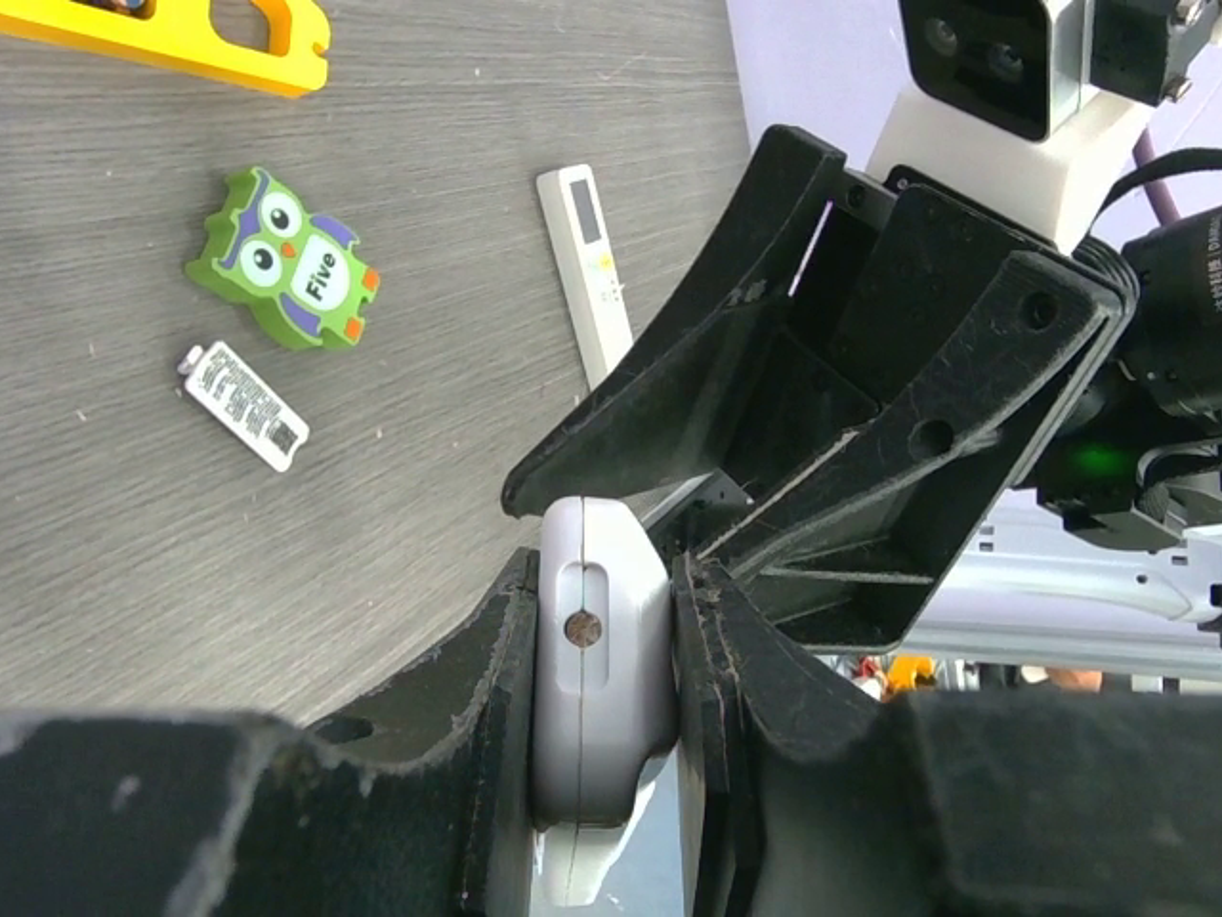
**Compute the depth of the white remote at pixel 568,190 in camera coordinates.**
48.8 cm

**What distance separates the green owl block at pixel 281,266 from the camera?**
32.2 cm

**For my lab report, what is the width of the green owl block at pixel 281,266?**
5.0 cm

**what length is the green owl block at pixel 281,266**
7.0 cm

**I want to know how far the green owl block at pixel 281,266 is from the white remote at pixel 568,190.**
21.0 cm

